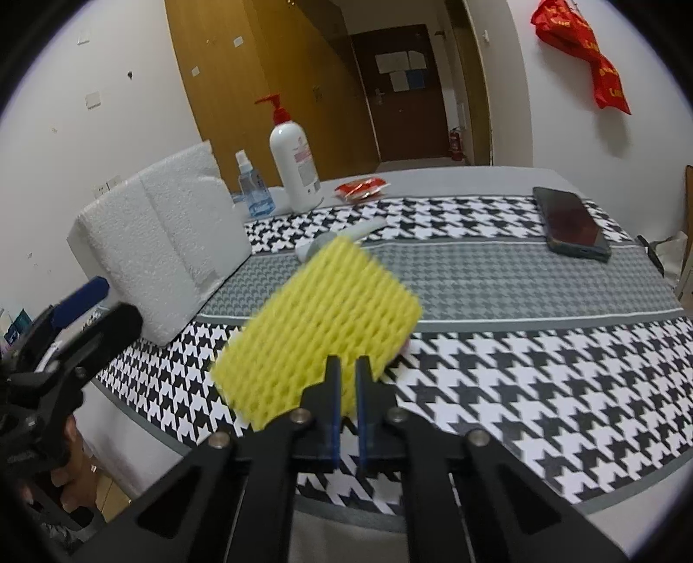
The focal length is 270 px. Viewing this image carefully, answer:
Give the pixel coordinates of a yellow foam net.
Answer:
[318,323]

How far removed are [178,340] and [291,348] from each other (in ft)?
0.61

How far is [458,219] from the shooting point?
0.28 m

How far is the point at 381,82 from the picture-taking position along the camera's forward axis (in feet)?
9.03

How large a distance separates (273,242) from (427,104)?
371.5cm

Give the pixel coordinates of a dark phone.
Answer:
[572,223]

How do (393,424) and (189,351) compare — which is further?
(189,351)

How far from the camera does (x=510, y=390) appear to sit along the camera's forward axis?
0.12 metres

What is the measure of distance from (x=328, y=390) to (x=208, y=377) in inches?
5.68

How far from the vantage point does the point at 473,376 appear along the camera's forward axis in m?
0.14

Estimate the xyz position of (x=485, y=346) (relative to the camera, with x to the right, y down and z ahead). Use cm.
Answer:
(8.8, 3.3, 15.1)

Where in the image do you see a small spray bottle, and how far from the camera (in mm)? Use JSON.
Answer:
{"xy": [254, 189], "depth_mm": 430}

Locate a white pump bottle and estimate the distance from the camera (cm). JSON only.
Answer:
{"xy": [297, 167], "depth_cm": 35.9}

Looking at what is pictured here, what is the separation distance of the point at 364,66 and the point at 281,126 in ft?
12.10

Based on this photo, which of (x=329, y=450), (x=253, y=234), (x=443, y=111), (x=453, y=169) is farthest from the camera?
(x=443, y=111)

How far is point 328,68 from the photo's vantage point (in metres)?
1.80

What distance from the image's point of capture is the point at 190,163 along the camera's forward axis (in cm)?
22.5

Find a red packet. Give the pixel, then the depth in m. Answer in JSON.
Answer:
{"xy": [362, 189], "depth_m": 0.370}

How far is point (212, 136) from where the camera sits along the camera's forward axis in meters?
1.32

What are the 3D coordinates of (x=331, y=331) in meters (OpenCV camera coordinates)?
(-0.008, 0.018, 0.131)

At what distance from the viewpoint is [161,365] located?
0.21m

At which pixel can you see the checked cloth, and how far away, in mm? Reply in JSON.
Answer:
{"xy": [520, 368], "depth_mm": 131}

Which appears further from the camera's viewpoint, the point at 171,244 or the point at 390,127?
the point at 390,127
